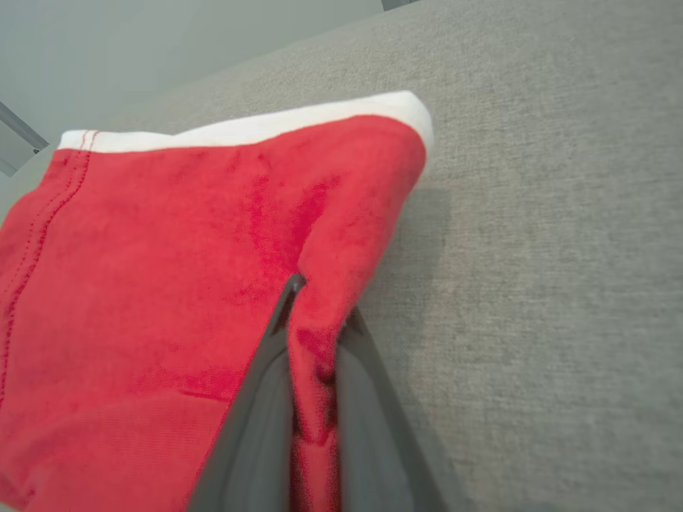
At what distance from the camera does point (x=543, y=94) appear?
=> ~0.143 m
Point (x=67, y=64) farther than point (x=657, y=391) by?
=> ~0.555 m
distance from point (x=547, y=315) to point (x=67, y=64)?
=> ~0.911 m
